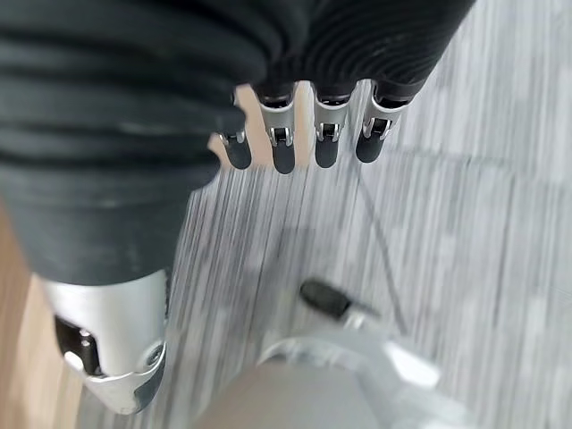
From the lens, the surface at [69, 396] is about 56.7 centimeters away.
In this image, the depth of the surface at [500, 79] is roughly 61.7 centimeters.
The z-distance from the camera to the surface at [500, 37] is 62.5 centimeters.
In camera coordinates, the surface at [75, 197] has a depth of 4.4 centimeters.
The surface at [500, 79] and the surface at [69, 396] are 113.2 centimeters apart.
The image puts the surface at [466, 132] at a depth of 60.9 centimeters.
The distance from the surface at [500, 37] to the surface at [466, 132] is 24.2 centimeters.
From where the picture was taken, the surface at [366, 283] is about 59.4 centimeters away.
